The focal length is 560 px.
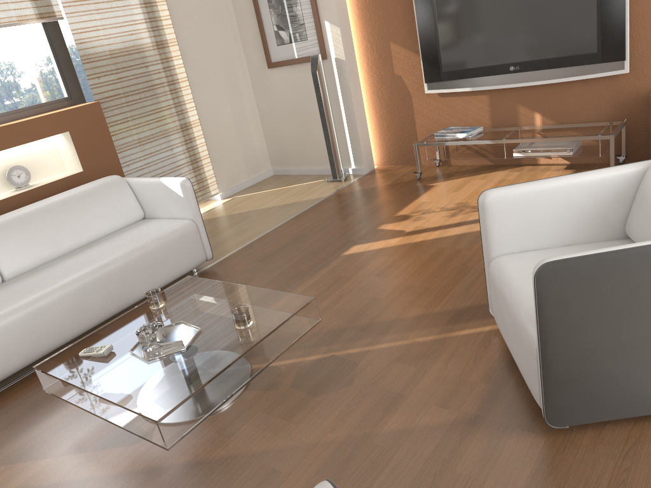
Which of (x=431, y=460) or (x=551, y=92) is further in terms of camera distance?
(x=551, y=92)

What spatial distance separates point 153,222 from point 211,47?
2260mm

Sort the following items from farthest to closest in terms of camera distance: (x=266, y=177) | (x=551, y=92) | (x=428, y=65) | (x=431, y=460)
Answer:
(x=266, y=177), (x=428, y=65), (x=551, y=92), (x=431, y=460)

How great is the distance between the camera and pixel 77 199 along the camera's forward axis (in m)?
3.80

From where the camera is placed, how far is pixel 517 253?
2.38 metres

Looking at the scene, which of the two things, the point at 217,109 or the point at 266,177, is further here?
the point at 266,177

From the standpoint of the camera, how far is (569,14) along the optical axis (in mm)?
4016

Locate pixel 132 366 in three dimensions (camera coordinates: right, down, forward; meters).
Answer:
(-0.78, 0.50, 2.29)

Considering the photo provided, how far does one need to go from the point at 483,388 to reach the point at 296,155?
161 inches

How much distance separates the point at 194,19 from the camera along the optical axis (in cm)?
524

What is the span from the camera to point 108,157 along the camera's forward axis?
455 cm

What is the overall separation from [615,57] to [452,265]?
2.07m

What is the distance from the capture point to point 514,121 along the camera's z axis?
4.65 metres

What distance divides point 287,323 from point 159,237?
1548mm

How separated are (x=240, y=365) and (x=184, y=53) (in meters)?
3.84

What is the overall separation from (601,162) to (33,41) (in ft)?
14.8

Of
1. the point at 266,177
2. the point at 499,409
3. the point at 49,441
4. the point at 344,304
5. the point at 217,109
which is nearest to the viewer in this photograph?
the point at 499,409

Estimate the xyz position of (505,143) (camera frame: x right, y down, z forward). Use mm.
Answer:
(1527, -848, 4777)

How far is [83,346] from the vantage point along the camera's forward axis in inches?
100

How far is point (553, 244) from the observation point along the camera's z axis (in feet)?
7.75

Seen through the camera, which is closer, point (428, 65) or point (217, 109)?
point (428, 65)

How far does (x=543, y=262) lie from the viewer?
165 cm

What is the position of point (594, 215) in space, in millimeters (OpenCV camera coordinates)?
(1100, -118, 2310)
